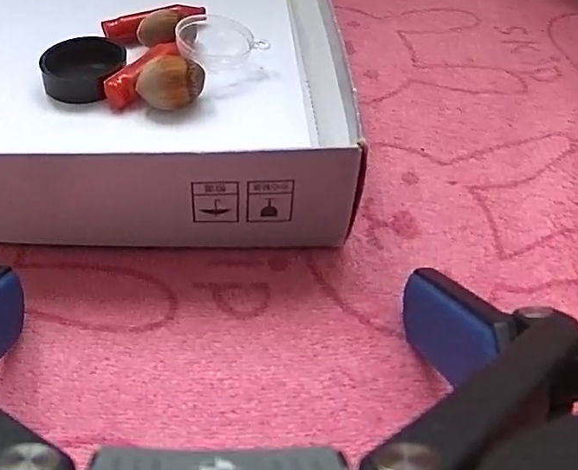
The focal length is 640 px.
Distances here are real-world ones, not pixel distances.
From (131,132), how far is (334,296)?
94 mm

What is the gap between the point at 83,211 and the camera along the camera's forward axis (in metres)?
0.165

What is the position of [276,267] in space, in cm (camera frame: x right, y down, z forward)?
(-0.3, 0.9, 17.8)

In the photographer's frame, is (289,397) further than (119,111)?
No

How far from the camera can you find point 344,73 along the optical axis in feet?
0.613

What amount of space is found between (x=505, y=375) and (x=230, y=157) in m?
0.094

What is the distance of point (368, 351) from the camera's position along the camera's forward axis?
0.161m

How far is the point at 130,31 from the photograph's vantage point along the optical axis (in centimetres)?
25.3

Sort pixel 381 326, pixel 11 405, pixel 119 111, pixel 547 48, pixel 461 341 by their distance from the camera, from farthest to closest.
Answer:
1. pixel 547 48
2. pixel 119 111
3. pixel 381 326
4. pixel 11 405
5. pixel 461 341

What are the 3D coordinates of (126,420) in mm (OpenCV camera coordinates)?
(-36, 44, 143)

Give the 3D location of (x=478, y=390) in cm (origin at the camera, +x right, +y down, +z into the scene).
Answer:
(2.4, 2.0, 7.7)

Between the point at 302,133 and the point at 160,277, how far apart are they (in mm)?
75

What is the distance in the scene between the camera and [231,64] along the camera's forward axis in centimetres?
24.8

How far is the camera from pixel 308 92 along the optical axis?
0.237m

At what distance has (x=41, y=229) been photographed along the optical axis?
16.9cm

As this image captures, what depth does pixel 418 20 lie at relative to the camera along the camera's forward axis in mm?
287

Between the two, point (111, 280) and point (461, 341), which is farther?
point (111, 280)

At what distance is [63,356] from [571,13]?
29.3cm

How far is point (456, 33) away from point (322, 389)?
0.194m

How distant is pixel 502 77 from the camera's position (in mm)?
255

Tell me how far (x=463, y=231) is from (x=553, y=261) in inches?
1.17

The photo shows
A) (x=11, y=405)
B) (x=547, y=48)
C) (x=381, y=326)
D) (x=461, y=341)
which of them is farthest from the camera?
(x=547, y=48)
